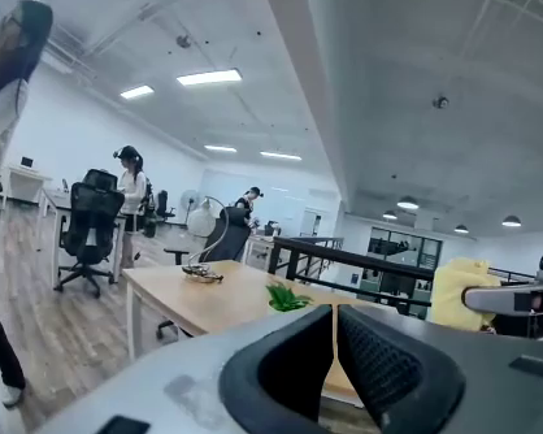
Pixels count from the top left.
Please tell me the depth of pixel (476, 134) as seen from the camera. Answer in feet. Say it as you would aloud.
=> seven feet
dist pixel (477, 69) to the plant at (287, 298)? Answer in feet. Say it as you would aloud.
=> eleven feet
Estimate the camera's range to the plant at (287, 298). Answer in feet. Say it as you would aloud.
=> two feet
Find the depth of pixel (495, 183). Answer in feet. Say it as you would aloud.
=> nine feet
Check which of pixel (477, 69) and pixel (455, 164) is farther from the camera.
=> pixel (455, 164)
